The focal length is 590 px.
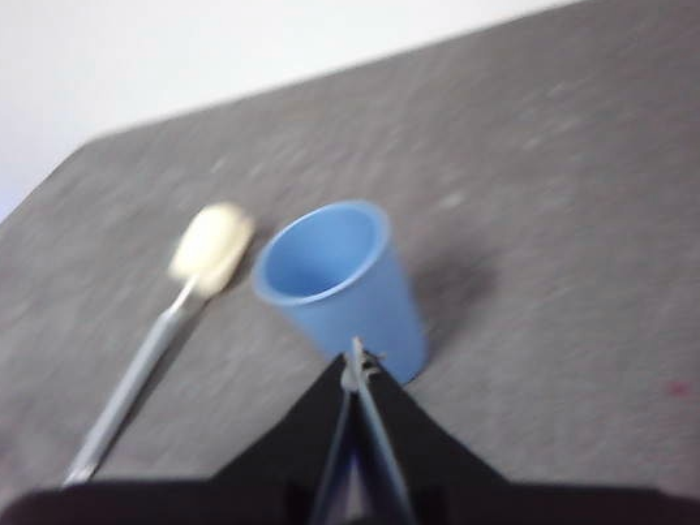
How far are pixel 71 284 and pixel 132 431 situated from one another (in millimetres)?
278

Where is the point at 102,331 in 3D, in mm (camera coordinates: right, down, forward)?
(-237, 66, 569)

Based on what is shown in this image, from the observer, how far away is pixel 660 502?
57 mm

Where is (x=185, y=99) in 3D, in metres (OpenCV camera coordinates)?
(-0.255, -0.253, 0.914)

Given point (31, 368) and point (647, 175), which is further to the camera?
point (31, 368)

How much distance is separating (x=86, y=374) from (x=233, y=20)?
502 millimetres

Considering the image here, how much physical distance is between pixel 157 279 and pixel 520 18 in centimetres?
49.9

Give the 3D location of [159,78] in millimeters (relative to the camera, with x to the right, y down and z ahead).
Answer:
(-289, -280, 896)

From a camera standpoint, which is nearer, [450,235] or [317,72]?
[450,235]

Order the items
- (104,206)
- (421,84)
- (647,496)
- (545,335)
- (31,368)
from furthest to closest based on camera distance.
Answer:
(104,206)
(421,84)
(31,368)
(545,335)
(647,496)

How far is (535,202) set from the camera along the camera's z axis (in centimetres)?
44.6

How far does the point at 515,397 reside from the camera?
0.338 metres

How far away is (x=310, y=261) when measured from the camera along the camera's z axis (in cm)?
38.2

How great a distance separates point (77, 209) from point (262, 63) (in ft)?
1.073

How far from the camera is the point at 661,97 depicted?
0.471 m

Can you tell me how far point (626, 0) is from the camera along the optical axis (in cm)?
60.5

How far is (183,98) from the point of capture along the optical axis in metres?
0.913

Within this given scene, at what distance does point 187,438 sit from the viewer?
0.423 m

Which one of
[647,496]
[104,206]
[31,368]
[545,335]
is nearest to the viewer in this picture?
[647,496]

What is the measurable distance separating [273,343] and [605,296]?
24.1cm

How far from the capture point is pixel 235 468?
84 mm

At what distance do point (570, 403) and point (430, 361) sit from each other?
9.1 cm

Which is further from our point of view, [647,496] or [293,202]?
[293,202]
